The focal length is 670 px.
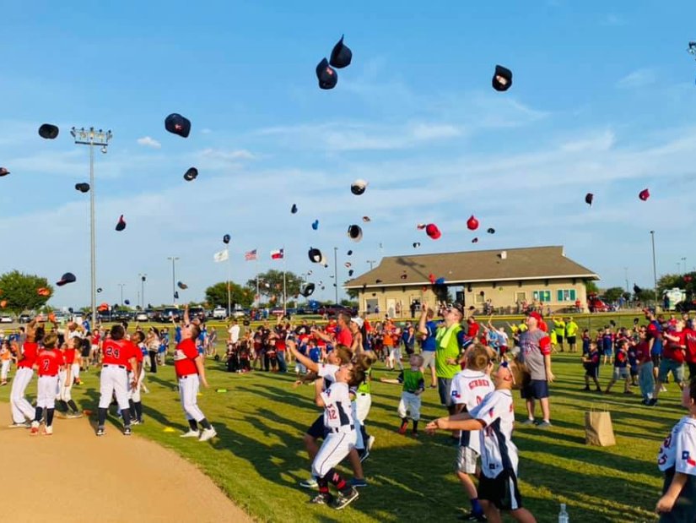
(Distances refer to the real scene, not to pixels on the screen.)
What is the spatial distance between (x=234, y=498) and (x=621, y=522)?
420 cm

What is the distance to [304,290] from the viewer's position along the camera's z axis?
28.3 metres

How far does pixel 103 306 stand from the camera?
236 ft

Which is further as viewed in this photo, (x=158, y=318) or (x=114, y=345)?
(x=158, y=318)

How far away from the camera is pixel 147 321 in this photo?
72.6 m

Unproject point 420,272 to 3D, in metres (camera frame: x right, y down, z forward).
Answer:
(7.40, 1.13, 68.18)

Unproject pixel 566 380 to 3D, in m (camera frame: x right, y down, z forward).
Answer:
(6.74, 3.67, 20.66)

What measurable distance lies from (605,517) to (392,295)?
59.5m

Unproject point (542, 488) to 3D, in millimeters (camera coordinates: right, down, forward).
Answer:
(2349, 2749, 8105)

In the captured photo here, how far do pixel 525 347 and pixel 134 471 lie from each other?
6.84m

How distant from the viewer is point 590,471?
8.91 metres

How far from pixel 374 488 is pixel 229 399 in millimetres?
9622

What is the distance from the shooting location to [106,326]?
194ft

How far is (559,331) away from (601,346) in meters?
7.98

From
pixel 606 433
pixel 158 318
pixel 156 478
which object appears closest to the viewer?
pixel 156 478

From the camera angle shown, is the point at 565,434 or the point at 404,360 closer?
the point at 565,434

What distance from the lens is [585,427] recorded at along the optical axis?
11.1 m

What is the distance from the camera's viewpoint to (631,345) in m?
19.1

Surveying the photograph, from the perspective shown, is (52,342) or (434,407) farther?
(434,407)

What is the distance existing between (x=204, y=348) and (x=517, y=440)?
2425 cm

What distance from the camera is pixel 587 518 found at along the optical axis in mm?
6986

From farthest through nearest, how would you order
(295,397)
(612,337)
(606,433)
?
(612,337)
(295,397)
(606,433)

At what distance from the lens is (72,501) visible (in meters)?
7.58
